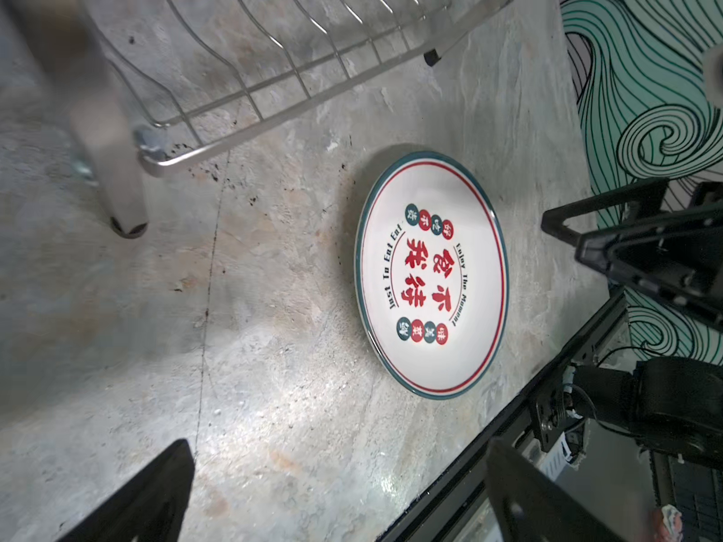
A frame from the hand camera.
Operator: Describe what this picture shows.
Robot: A white plate with red Chinese characters and a green and red rim sits on a marbled grey surface, with a metal wire rack at the top left and black mechanical equipment on the right.
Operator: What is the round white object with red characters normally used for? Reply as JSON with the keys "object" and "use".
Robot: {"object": "plate", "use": "serving or holding food"}
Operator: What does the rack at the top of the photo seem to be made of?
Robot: The rack seems to be made of shiny metal wire and bars.
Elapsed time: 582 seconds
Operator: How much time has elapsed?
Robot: 582 seconds
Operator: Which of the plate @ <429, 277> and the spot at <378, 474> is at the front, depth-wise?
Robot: the spot at <378, 474>
